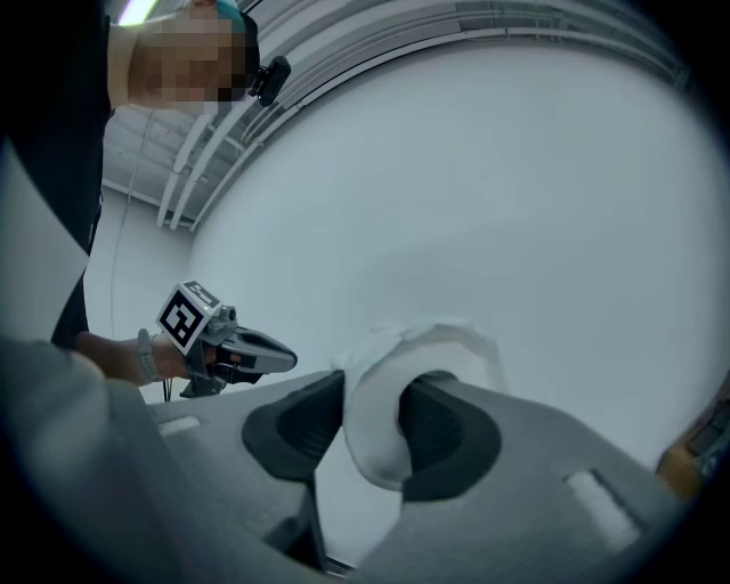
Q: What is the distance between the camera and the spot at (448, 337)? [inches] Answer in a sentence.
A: The spot at (448, 337) lies at roughly 3.7 inches from the camera.
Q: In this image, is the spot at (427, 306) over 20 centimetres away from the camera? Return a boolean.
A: true
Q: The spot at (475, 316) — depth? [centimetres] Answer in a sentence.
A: The z-distance from the camera to the spot at (475, 316) is 30.1 centimetres.
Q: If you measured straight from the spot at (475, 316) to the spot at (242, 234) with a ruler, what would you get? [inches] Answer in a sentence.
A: In the real scene, the spot at (475, 316) and the spot at (242, 234) are separated by 41.8 inches, point to point.
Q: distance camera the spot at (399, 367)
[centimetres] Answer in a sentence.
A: The range from the camera to the spot at (399, 367) is 9.0 centimetres.
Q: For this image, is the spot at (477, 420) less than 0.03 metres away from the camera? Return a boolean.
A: false
